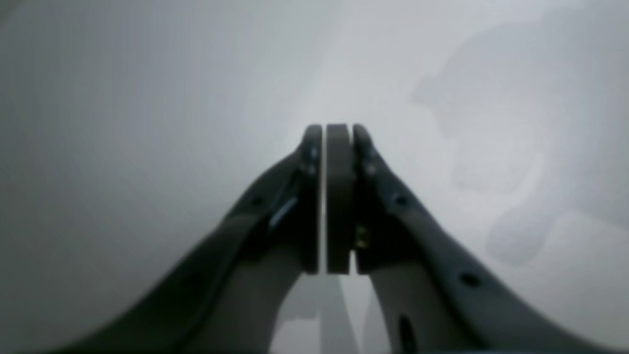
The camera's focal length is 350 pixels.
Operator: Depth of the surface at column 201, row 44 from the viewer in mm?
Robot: Its depth is about 218 mm.
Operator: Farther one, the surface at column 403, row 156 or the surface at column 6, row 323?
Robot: The more distant is the surface at column 6, row 323.
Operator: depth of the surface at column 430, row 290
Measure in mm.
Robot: 61 mm, roughly.
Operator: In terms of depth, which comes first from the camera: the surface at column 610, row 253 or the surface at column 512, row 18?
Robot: The closer one is the surface at column 610, row 253.
